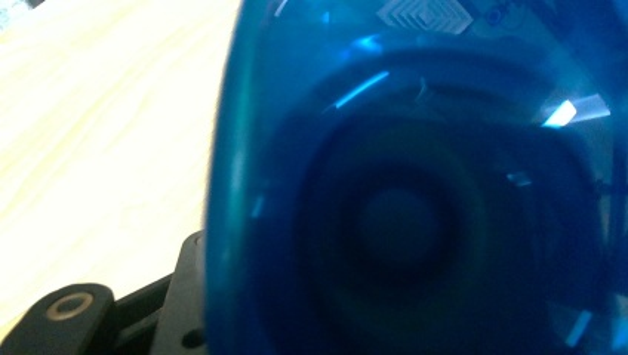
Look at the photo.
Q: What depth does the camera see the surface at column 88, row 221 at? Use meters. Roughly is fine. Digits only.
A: 0.21
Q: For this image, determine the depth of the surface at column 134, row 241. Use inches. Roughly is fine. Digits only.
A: 8
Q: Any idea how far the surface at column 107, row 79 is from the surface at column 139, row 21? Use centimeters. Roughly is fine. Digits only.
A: 5
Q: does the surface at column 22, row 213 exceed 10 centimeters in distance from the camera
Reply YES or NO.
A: YES.
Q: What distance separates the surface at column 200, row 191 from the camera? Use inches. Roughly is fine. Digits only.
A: 8
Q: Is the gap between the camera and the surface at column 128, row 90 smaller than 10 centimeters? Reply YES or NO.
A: NO.
